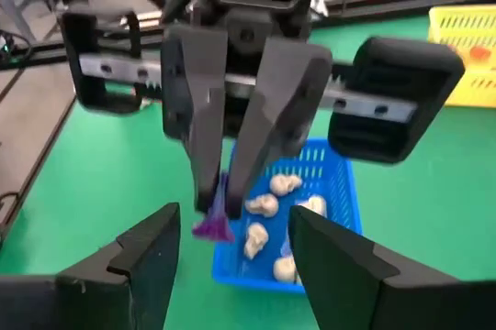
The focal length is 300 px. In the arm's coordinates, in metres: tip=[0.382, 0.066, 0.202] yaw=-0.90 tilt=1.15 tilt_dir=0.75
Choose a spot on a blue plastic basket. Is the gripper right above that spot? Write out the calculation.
Blue plastic basket: pixel (329, 197)
Spot straight below the gripper: (236, 216)
Offset right in the image ≈ 0.085 m
Offset up in the image ≈ 0.127 m
Image right, in the arm's axes = (cos(yaw), sin(yaw)) = (cos(-0.90), sin(-0.90)) = (0.622, -0.783)
Image up, in the arm's axes = (-sin(yaw), cos(yaw)) = (0.783, 0.622)
Move = offset right × image right + offset up × image up = 0.085 × (0.622, -0.783) + 0.127 × (0.783, 0.622) = (0.152, 0.012) m
Goal = tip + move = (0.382, 0.066) + (0.152, 0.012) = (0.534, 0.078) m
Distance to move = √(0.152² + 0.012²) = 0.152 m
Lined up (within 0.02 m)? 0.152 ≥ 0.02, so no
